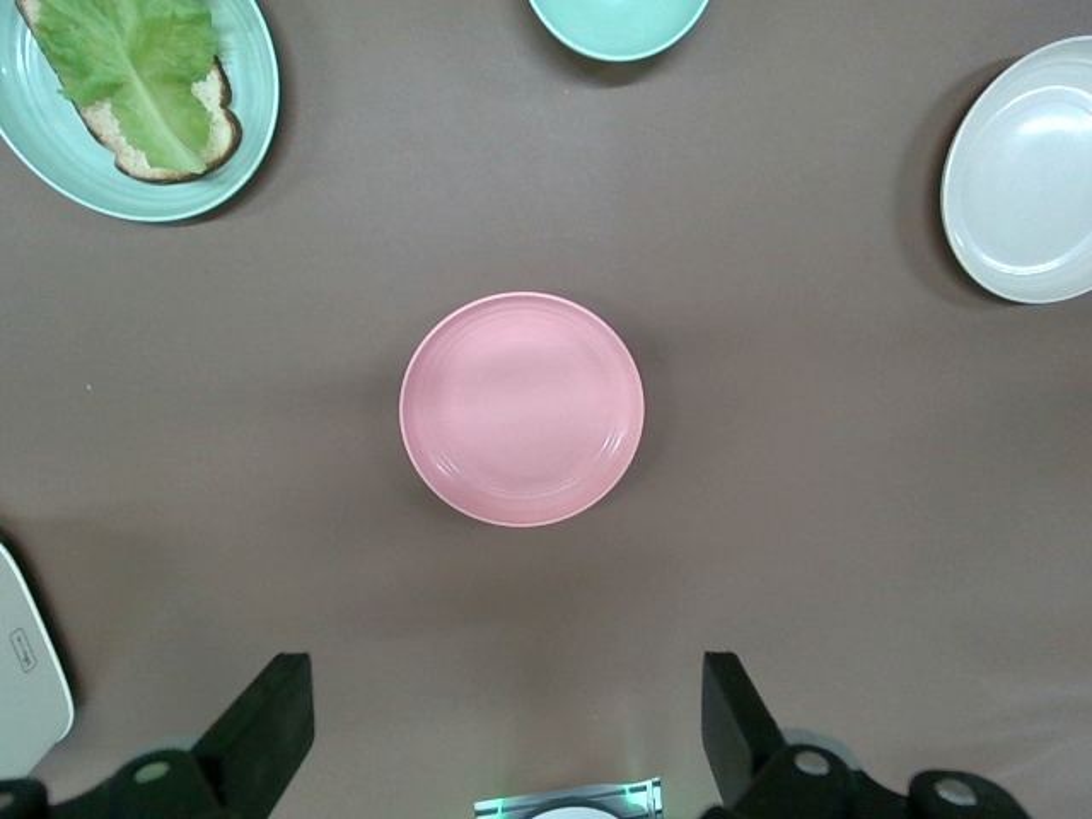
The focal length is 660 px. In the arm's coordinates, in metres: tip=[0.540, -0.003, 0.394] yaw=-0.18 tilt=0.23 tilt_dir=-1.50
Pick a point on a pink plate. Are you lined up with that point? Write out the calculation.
Pink plate: at (524, 410)
Spot straight below the gripper: (508, 344)
Error right in the picture ≈ 0.011 m
Error up in the picture ≈ -0.056 m
Picture right, in the arm's axes = (cos(yaw), sin(yaw)) = (cos(-0.18), sin(-0.18)) = (0.984, -0.179)
Picture up, in the arm's axes = (-sin(yaw), cos(yaw)) = (0.179, 0.984)
Move = error right · picture right + error up · picture up = 0.011 · (0.984, -0.179) + (-0.056) · (0.179, 0.984) = (0.001, -0.057) m
Target = tip + move = (0.540, -0.003) + (0.001, -0.057) = (0.541, -0.060) m
Distance to move = √(0.001² + (-0.057)²) = 0.057 m
Lined up (within 0.02 m)? 0.057 ≥ 0.02, so no
